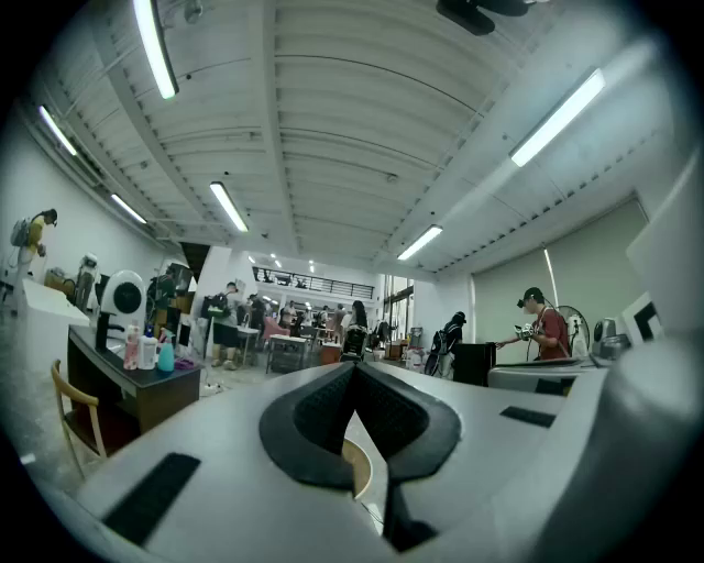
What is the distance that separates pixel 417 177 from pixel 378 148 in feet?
1.928

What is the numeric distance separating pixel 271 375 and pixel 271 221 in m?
2.940

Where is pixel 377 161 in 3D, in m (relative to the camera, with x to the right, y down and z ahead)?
(0.276, -1.340, 1.607)

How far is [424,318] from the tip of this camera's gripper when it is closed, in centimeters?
511.8

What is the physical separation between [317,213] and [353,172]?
105.9 centimetres

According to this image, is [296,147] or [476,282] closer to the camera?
[296,147]

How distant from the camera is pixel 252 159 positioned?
1611 mm

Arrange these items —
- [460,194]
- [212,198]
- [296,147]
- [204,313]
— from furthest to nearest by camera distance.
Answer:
[204,313]
[212,198]
[460,194]
[296,147]

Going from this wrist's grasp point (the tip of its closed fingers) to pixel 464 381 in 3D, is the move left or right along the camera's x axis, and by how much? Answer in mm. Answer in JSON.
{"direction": "right", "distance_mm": 1258}

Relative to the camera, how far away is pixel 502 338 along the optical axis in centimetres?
249.7

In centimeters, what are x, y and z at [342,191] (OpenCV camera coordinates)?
(-14.3, -122.9, 212.1)

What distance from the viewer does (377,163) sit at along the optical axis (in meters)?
1.631

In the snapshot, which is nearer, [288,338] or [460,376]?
[460,376]

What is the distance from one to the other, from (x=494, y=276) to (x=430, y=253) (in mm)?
1485

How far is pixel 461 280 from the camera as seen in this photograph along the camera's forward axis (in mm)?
3582

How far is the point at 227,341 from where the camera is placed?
2.555 metres

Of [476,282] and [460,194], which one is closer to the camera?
[460,194]

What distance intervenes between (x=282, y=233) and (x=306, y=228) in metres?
0.670

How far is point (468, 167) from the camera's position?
4.682ft

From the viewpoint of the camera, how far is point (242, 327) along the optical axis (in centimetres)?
310.3

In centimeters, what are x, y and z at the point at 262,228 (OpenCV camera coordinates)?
(-190.4, -111.5, 315.6)

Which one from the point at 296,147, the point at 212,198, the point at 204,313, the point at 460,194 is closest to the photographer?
the point at 296,147

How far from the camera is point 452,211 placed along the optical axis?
2164mm

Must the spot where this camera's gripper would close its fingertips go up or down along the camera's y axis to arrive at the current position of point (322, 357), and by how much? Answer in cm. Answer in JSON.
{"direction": "down", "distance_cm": 149.5}

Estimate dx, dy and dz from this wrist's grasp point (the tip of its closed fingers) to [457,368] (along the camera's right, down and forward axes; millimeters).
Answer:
(1202, 971, 1509)

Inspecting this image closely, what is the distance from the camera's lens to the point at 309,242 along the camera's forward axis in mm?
3626

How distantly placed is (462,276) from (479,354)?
2.565 meters
